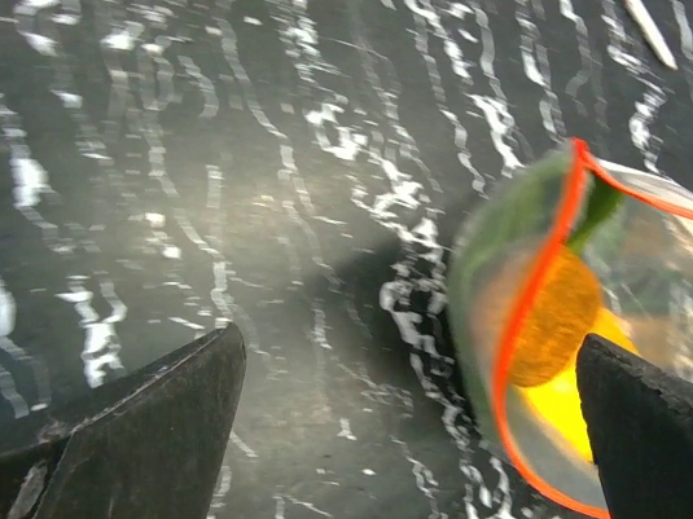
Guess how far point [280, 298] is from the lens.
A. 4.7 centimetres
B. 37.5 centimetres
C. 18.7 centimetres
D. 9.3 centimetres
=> B
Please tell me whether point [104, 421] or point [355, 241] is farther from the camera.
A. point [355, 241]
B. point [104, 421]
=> A
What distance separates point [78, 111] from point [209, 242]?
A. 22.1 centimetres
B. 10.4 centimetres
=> B
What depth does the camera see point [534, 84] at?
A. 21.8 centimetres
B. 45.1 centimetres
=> B
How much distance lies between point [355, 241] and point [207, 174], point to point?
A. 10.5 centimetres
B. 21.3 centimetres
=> A
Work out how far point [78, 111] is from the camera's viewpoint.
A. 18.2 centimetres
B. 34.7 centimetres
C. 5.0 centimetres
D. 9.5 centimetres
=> B
